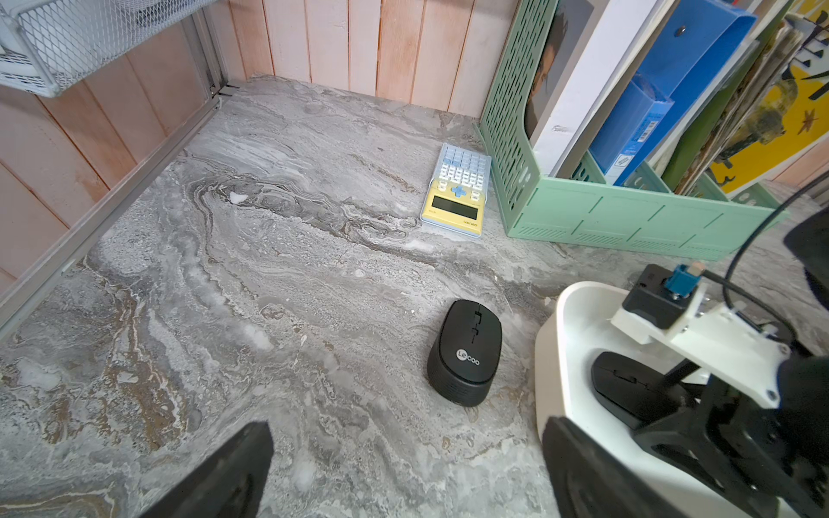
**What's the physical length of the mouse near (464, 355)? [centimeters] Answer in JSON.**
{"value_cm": 8.8}

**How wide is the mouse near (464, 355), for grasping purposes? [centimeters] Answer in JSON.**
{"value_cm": 5.5}

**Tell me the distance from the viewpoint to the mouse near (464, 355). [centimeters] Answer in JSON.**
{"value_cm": 24.4}

